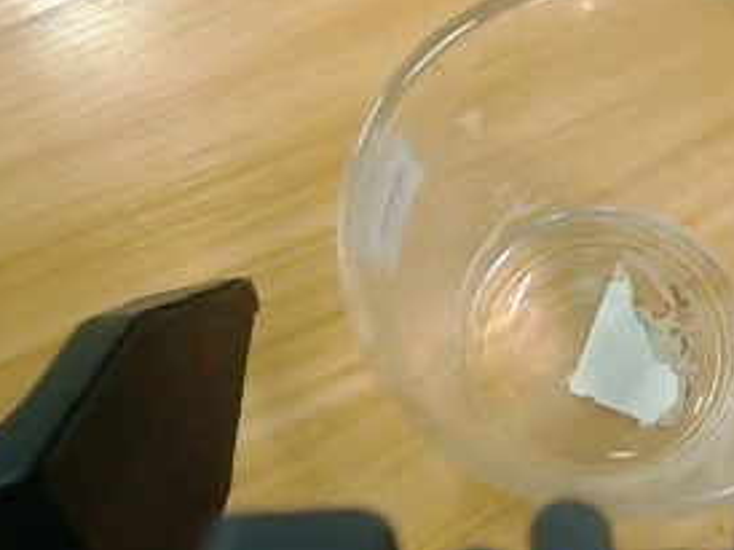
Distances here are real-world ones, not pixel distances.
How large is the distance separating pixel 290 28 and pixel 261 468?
4.21 inches

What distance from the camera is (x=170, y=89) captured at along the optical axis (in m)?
0.212

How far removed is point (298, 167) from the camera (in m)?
0.199

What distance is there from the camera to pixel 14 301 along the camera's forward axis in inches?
8.01

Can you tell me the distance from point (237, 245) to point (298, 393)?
0.126 ft

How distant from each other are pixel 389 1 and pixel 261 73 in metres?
0.036

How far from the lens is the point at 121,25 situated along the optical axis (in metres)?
0.221

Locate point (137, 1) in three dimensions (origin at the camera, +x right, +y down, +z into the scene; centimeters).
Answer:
(-5.5, -6.7, 22.2)

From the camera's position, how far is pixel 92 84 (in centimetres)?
21.7

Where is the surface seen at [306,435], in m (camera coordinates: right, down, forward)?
(-0.013, 0.035, 0.178)

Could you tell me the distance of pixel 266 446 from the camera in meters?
0.180

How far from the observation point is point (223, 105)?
0.208 meters

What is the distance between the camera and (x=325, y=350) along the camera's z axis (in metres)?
0.184

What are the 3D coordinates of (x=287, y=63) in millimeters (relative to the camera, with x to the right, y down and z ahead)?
(-18, -51, 208)

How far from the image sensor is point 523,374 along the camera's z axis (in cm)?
16.7
